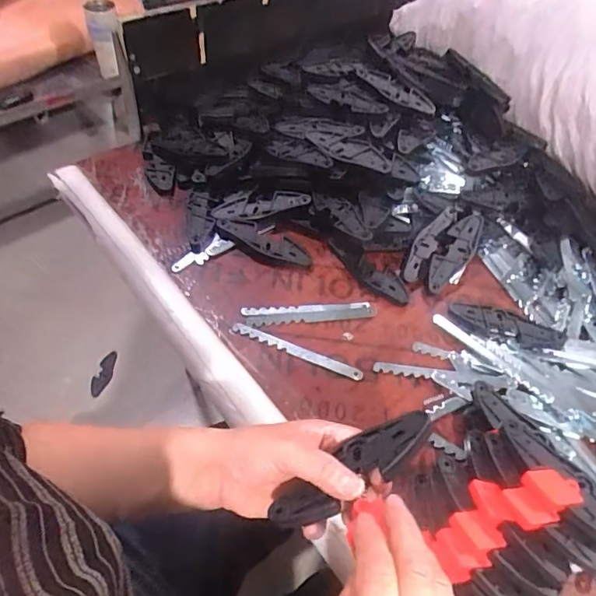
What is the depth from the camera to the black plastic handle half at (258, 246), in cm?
64.4
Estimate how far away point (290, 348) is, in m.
0.555
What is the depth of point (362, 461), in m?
0.343
